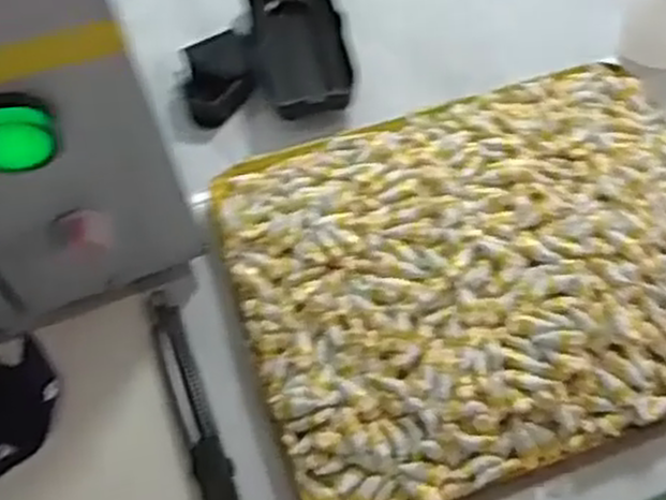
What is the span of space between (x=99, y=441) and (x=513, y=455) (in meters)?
0.185

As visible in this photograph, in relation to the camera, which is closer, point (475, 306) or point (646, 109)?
point (475, 306)

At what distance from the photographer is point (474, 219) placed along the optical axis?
0.397 metres

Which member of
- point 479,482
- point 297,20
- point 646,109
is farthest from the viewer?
point 297,20

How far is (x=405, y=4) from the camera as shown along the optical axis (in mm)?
529

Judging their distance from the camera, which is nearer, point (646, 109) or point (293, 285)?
point (293, 285)

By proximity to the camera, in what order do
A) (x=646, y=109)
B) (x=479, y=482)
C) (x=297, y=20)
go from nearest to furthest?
(x=479, y=482), (x=646, y=109), (x=297, y=20)

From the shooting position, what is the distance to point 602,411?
363 mm

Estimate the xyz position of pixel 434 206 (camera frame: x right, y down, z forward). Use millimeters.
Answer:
(50, -21, 408)

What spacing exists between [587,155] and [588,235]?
0.052m

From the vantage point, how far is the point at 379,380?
0.368 m

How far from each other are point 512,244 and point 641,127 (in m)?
0.112

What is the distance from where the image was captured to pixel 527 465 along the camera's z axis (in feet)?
1.181

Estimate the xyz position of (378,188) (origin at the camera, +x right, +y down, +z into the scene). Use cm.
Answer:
(2.3, -3.1, 42.1)

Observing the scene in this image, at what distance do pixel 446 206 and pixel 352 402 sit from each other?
0.106 meters

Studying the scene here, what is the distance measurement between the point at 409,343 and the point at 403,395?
0.024 meters

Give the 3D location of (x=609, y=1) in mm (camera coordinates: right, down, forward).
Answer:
(174, -157, 515)

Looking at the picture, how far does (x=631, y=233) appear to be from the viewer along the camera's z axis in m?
0.387

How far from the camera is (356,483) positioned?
362 millimetres

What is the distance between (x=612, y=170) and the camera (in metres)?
0.413

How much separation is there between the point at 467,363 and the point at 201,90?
0.725ft

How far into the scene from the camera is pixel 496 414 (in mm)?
361

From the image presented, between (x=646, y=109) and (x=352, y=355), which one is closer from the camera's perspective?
(x=352, y=355)
